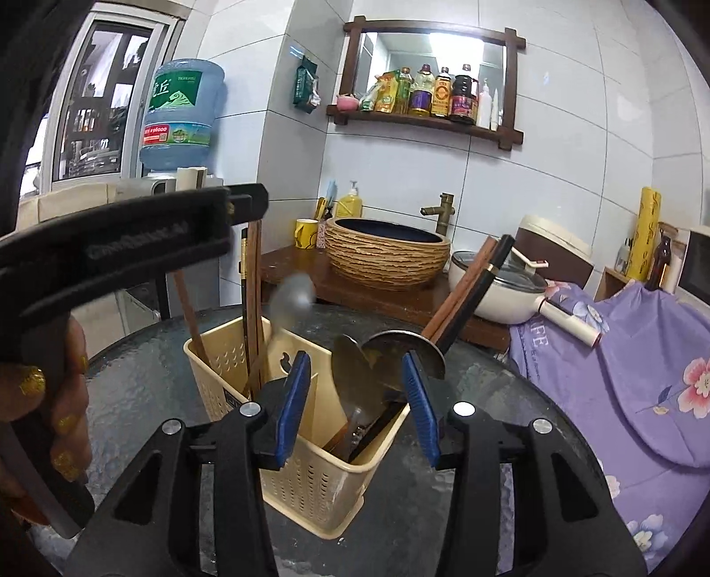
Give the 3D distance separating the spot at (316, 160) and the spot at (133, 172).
30.5 inches.

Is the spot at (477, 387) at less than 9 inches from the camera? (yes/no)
No.

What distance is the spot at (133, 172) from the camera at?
28.9 inches.

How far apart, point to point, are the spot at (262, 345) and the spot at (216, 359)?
1.5 inches.

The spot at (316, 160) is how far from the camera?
41.2 inches.

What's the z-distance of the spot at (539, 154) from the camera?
30.5 inches.

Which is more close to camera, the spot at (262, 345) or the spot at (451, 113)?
The spot at (262, 345).

